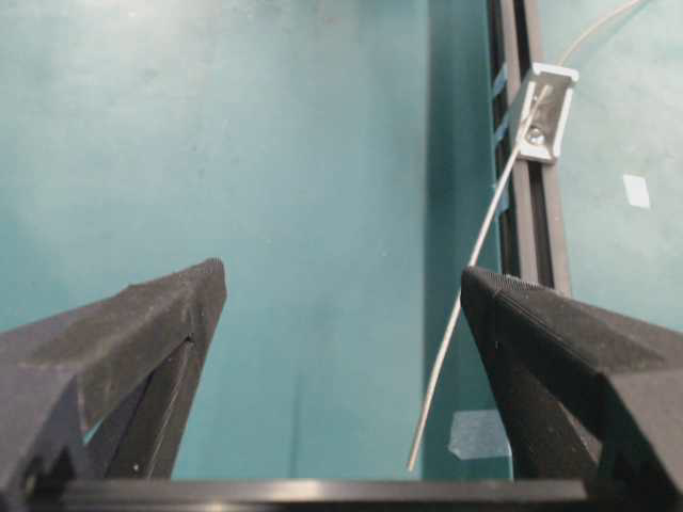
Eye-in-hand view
in the picture how much farther away point x=417, y=128 is than point x=582, y=353
Reply in plain English.
Answer:
By about 23.1 cm.
Estimate the distance from the camera to point x=326, y=36. Reply in plain English.
Answer:
Point x=326, y=36 sits about 36.1 cm away.
Distance from point x=582, y=353 to point x=90, y=266? Reply in plain English.
Answer:
21.3 cm or so.
Need the closer of point x=495, y=454 and point x=416, y=146 to the camera. Reply in plain English.
Answer:
Pretty sure it's point x=495, y=454.
Tell which is farther away: point x=322, y=141 or point x=90, y=266. Reply in plain English.
Answer:
Point x=322, y=141, by depth.
What is the direct line distance between point x=322, y=141 and point x=417, y=128? Reply in plain English.
Answer:
Approximately 4.9 cm.
Measure how far point x=326, y=36 and point x=416, y=146 are from each other. Reply in plain English.
Answer:
They're about 8.3 cm apart.
